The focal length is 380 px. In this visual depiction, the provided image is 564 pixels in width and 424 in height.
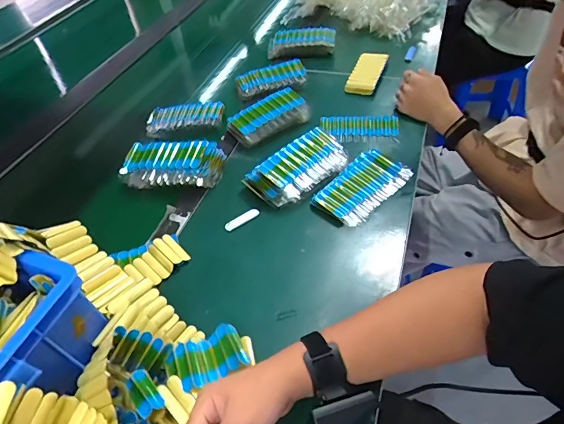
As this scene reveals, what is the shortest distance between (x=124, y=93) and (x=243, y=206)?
5.650ft

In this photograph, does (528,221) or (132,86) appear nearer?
(528,221)

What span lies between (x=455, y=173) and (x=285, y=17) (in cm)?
67.2

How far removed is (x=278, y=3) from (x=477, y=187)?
190.3 centimetres

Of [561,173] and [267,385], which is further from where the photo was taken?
[561,173]

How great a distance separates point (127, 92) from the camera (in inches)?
81.80

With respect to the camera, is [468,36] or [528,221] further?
[468,36]

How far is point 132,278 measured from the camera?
1.869 ft

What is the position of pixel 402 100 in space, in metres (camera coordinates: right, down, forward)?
(0.253, -0.234, 0.805)

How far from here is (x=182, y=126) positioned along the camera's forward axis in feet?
2.668

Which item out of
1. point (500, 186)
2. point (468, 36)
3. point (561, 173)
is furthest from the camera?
point (468, 36)

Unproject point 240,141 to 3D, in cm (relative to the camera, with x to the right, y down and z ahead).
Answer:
(-8.2, -14.1, 76.7)

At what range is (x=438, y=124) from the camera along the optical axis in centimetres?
83.5

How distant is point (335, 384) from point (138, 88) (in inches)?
81.84

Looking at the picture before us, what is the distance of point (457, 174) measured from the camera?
1.002 meters

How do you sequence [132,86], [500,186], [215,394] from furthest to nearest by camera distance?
[132,86], [500,186], [215,394]

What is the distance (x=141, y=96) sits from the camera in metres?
2.128

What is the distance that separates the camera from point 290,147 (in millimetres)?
681

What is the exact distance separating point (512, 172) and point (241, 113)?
511 mm

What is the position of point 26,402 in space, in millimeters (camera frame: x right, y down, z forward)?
(-237, 176, 358)

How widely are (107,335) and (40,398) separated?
0.345ft

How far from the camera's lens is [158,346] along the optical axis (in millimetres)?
456

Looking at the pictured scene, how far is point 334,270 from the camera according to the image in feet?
1.971
